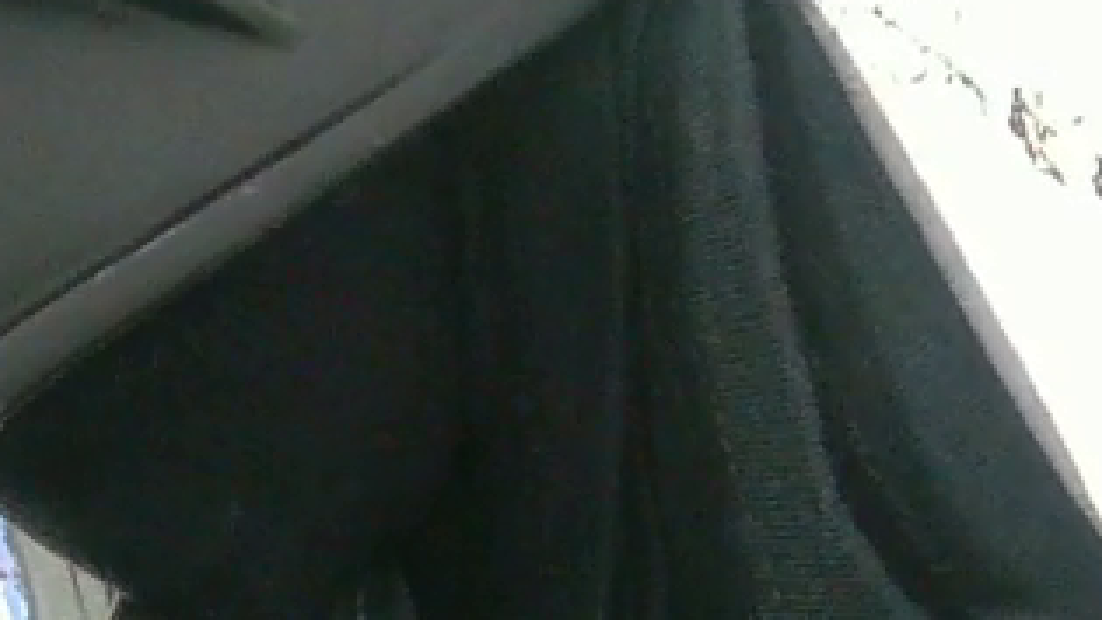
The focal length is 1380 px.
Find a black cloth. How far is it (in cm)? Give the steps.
Position in the image: (627, 362)
Edges: (110, 573), (873, 153)
Apparent size = √((873 - 110)² + (573 - 153)²) = 871 px
True size ≈ 7.1 cm
Distance from the camera = focal length × true size / apparent size = 1380 × 7.1 / 871 = 11.2 cm
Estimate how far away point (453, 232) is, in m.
0.122
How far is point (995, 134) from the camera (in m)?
0.095
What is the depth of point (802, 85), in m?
0.104
